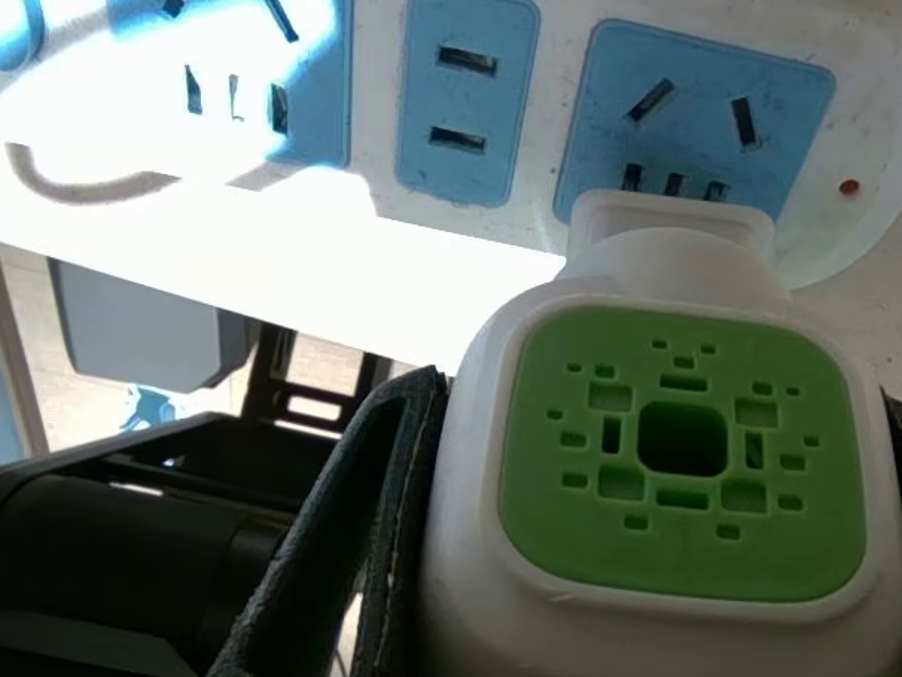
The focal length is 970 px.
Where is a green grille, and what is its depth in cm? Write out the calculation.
Location: (680, 470)
Opposite edges: (506, 435), (860, 475)
Span in pixels = √((860 − 506)² + (475 − 435)²) = 356 px
Actual span ≈ 3.8 cm
Depth = focal length × actual span ÷ span in pixels = 970 × 3.8 ÷ 356 = 10.4 cm
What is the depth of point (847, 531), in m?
0.10
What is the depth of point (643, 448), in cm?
10.7
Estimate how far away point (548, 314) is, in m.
0.11
